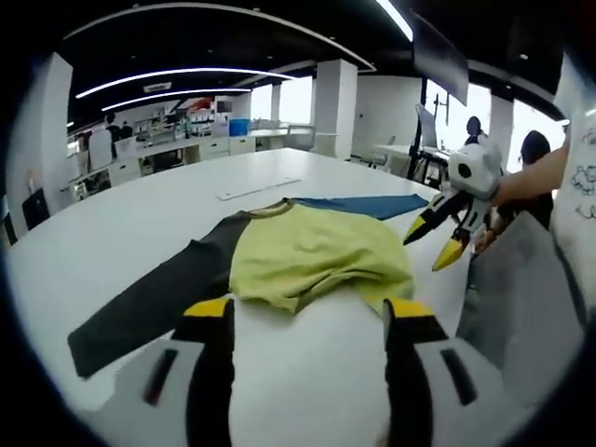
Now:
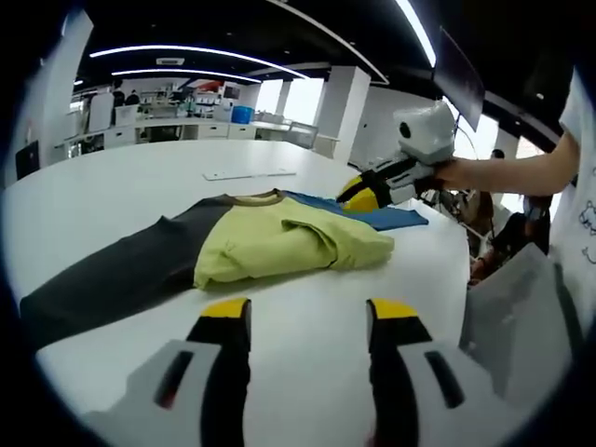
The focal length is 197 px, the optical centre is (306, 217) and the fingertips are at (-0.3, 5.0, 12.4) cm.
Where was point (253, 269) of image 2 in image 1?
[280, 277]
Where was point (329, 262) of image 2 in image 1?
[346, 261]
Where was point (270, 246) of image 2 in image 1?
[290, 252]
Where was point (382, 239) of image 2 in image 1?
[389, 230]
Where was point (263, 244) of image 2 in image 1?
[284, 251]
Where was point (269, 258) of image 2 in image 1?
[292, 264]
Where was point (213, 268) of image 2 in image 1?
[245, 278]
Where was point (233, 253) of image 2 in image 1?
[259, 263]
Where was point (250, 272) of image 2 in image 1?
[276, 277]
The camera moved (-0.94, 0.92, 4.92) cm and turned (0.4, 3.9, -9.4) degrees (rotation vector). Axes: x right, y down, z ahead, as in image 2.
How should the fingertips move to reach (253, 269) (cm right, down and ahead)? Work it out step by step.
Match in image 1: (280, 277)
Lens distortion: small
With the camera's turn undone = (280, 277) rotated by (-0.4, -3.9, 9.4) degrees = (256, 273)
Disparity in y = 273 - 269 = 4 px, too small to triangulate
Estimated depth ≈ 20.0 cm
Right of the camera ≈ -5.7 cm
Down from the camera ≈ 5.5 cm
Offset = (right, down, depth) - fingertips = (-5.7, 5.5, 20.0) - (-0.3, 5.0, 12.4) = (-5.4, 0.5, 7.6) cm
Would closing now pinch that exact spot? no
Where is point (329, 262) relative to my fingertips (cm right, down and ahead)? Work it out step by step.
Match in image 1: (346, 261)
Lens distortion: small
With the camera's turn undone = (346, 261) rotated by (-0.4, -3.9, 9.4) degrees = (325, 267)
Disparity in y = 267 - 262 = 5 px, too small to triangulate
Estimated depth ≈ 25.9 cm
Right of the camera = (x - centre x) · depth / focal length = (329 - 306) · 25.9 / 197 = 3.0 cm
Down from the camera = (y - centre y) · depth / focal length = (262 - 217) · 25.9 / 197 = 5.9 cm
Offset = (right, down, depth) - fingertips = (3.0, 5.9, 25.9) - (-0.3, 5.0, 12.4) = (3.3, 0.9, 13.5) cm
Would closing now pinch that exact spot? no
